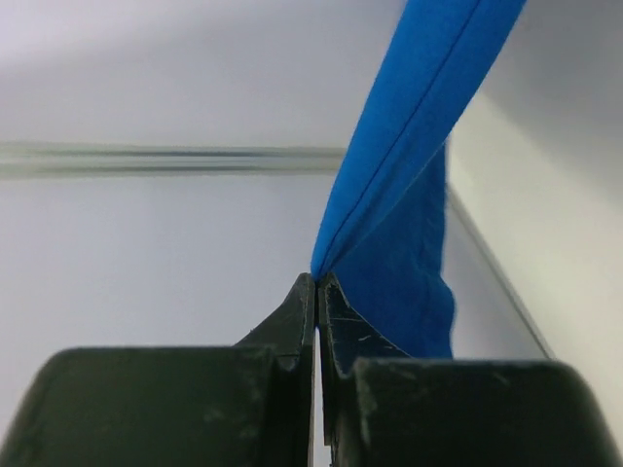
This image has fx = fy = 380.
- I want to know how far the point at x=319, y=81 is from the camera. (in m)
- About 0.506 meters
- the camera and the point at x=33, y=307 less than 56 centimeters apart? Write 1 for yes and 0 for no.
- 1
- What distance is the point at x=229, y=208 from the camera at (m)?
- About 0.524 meters
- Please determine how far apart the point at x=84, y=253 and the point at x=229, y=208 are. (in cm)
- About 18.2 centimeters
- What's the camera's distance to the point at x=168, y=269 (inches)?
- About 17.6 inches
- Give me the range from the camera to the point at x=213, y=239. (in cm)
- About 48.8 centimeters
